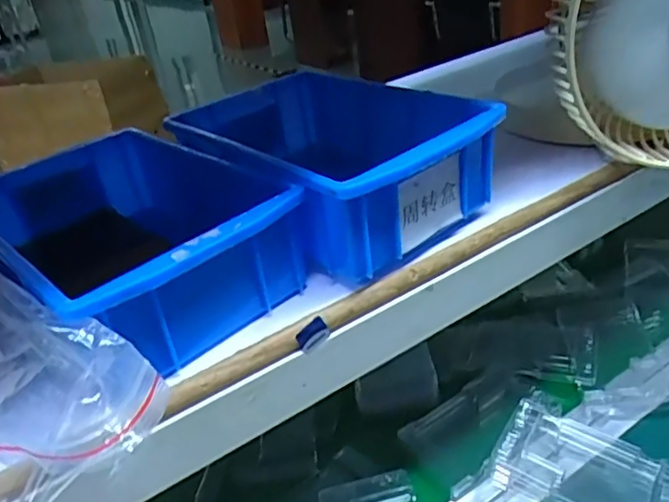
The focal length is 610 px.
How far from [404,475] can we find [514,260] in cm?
20.4

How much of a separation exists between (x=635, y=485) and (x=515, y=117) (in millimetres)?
301

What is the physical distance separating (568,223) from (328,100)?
201mm

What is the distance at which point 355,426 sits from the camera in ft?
1.842

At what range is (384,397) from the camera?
56.2 centimetres

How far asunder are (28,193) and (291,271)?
0.196m

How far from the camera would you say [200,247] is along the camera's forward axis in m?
0.273

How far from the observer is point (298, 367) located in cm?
32.8

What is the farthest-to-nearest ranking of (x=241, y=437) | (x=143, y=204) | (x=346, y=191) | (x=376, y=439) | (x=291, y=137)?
(x=376, y=439) > (x=291, y=137) > (x=143, y=204) > (x=241, y=437) > (x=346, y=191)

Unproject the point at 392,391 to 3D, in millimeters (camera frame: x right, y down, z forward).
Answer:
(54, 130, 560)

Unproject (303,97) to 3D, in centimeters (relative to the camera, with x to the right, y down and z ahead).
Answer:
(-2.5, -12.3, 48.6)

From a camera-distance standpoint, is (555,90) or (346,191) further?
(555,90)

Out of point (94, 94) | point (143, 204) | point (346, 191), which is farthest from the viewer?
point (94, 94)

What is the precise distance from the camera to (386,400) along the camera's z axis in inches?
22.14

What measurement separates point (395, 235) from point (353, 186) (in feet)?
0.177

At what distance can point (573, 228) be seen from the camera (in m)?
0.420

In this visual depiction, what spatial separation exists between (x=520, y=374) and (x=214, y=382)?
1.115 feet

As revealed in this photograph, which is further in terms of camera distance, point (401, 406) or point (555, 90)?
point (401, 406)

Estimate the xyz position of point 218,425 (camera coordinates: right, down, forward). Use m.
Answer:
(-0.060, 0.090, 0.314)

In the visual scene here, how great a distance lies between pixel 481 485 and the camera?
1.567ft

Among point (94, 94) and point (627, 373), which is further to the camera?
point (94, 94)

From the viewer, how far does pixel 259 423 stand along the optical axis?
327 millimetres

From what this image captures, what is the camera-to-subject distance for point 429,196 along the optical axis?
0.342 meters
